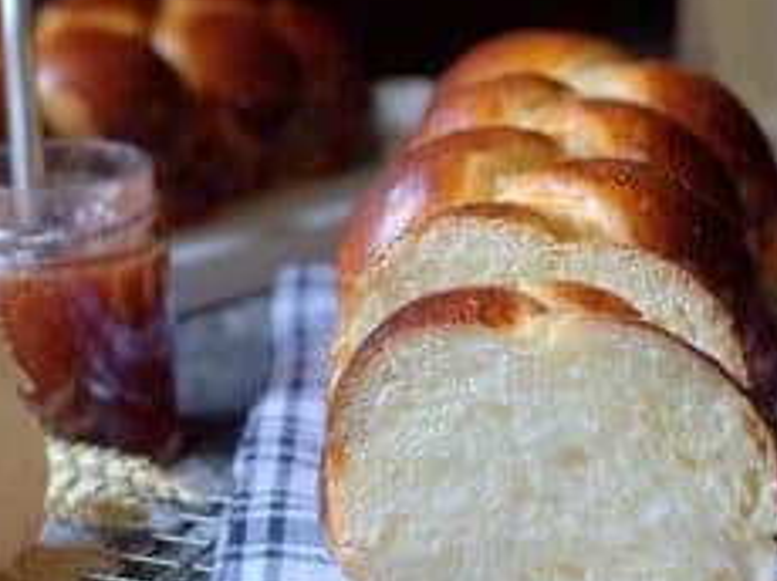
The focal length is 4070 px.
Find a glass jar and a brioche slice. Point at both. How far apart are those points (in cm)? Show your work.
Glass jar: pixel (72, 285), depth ≈ 112.2 cm
Brioche slice: pixel (548, 471), depth ≈ 98.3 cm
Offset across the image ≈ 13.0 cm
Depth offset = 112.2 − 98.3 = 13.9 cm
Distance = √(offset across the image² + depth offset²) = √(13.0² + 13.9²) = 19.0 cm
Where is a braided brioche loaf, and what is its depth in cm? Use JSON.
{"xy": [565, 349], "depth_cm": 97.6}
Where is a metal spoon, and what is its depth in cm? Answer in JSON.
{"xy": [18, 35], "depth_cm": 112.8}
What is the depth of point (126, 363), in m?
1.135
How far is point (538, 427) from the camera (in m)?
0.980
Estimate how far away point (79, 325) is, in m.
1.126
